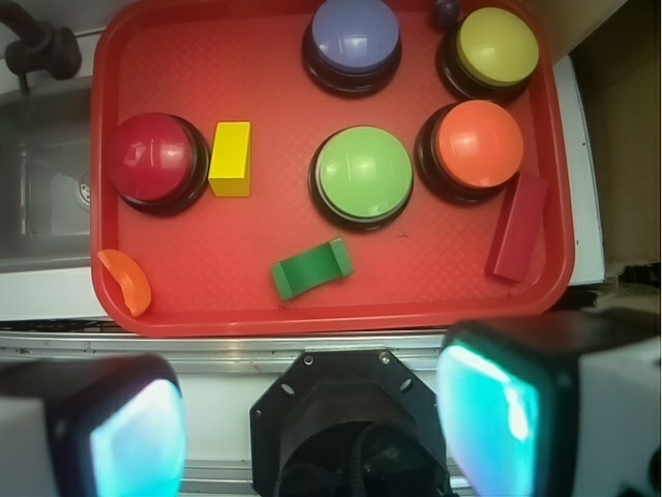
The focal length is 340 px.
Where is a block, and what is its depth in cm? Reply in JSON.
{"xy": [309, 268], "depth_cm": 27.9}
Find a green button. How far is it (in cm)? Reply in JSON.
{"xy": [364, 173], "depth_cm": 26.3}
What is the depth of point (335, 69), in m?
0.279
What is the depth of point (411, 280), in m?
0.293
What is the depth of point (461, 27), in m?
0.267
